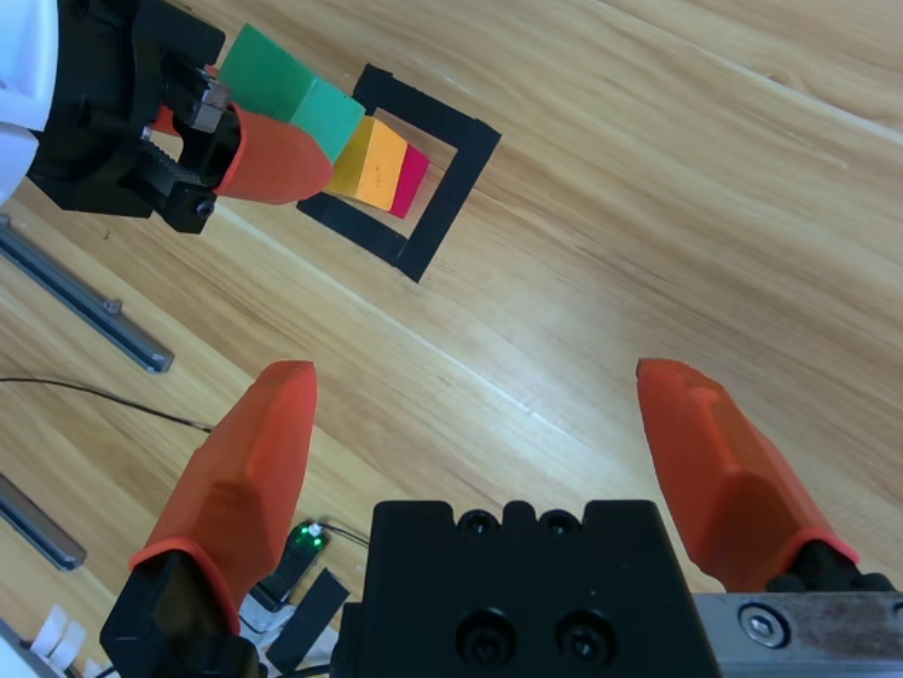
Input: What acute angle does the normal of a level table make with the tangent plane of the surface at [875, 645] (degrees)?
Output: 33 degrees
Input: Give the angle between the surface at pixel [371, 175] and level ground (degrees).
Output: 88 degrees
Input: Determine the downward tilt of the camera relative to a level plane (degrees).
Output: 72 degrees
